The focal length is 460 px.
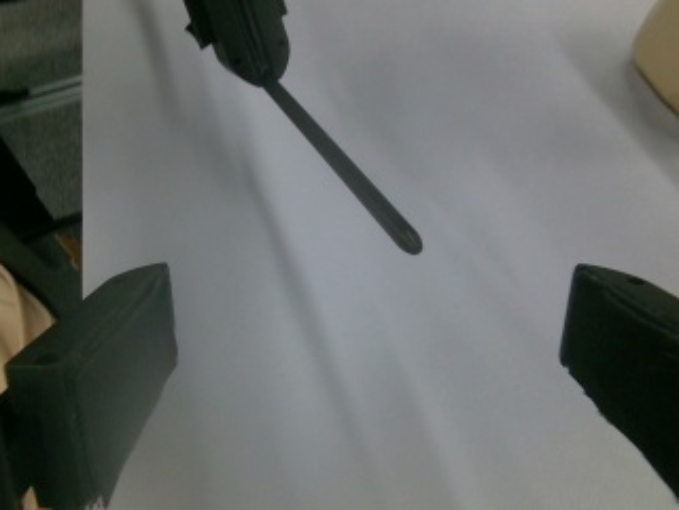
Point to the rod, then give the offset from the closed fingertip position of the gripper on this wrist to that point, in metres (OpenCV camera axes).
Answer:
(344, 164), offset (-0.004, -0.034, 0.018)

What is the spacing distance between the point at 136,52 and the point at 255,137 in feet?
0.379

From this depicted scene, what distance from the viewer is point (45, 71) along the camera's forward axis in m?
1.406

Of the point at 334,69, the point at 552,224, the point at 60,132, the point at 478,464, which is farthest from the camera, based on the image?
the point at 60,132

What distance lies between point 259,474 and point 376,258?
0.107 metres

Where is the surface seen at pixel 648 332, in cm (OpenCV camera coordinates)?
(4.9, 1.2, 7.5)

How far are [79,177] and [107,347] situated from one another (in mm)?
1328

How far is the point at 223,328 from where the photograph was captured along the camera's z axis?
210mm

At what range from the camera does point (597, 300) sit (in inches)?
3.40

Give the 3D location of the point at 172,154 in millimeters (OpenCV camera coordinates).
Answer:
(-94, -57, 258)

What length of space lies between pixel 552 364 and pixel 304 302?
0.109 metres

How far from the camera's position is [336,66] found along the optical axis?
0.279m

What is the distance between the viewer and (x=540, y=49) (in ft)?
0.901

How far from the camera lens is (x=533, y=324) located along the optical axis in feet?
0.661

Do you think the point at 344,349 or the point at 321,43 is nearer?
the point at 344,349

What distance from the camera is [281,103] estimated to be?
160 millimetres

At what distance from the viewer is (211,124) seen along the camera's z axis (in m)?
0.266

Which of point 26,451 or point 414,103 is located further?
point 414,103
